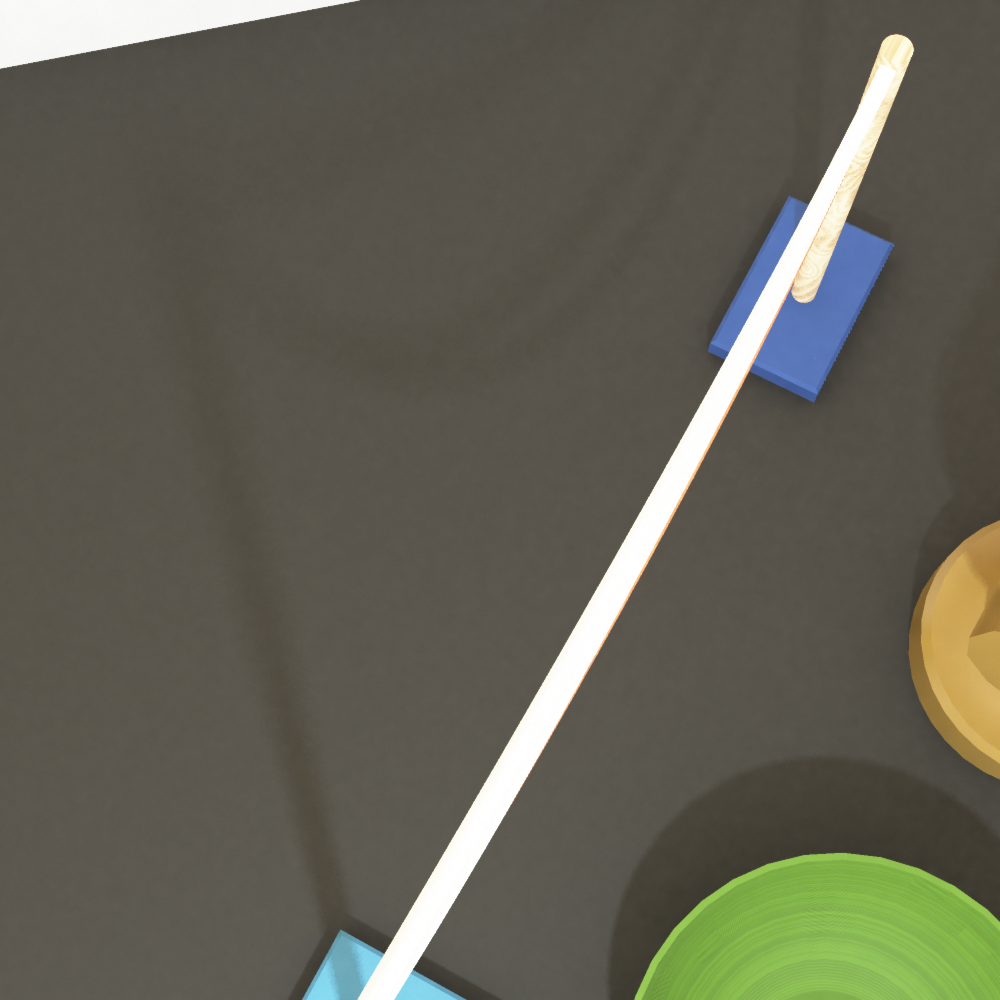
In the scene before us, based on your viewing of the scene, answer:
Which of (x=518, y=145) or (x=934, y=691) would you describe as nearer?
(x=934, y=691)

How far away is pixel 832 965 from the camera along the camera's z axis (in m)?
0.80

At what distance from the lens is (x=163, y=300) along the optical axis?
911 millimetres

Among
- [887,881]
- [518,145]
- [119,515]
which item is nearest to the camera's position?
[887,881]

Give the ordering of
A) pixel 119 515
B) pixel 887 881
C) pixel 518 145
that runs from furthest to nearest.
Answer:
pixel 518 145 > pixel 119 515 > pixel 887 881

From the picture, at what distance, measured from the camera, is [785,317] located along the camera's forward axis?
2.917ft

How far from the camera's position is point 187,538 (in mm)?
870

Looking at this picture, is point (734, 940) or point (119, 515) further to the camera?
point (119, 515)

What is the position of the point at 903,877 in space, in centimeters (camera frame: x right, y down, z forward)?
(18.1, 16.9, 76.7)

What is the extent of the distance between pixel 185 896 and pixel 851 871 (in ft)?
1.03

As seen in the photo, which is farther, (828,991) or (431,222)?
(431,222)

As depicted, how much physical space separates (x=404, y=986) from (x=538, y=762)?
0.407ft

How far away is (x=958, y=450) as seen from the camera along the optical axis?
2.893ft

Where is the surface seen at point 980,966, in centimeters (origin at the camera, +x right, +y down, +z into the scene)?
(21.8, 21.1, 77.3)

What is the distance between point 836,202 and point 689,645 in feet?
0.75

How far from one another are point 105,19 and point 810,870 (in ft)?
1.91

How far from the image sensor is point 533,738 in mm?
561

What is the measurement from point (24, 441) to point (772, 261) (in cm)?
40.2

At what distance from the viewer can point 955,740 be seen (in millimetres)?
820

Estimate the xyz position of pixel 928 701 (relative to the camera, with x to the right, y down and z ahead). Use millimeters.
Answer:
(207, 97, 826)

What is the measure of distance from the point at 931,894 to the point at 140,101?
0.59 metres

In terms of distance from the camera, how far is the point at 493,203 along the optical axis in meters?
0.93

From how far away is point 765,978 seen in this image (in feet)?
2.61
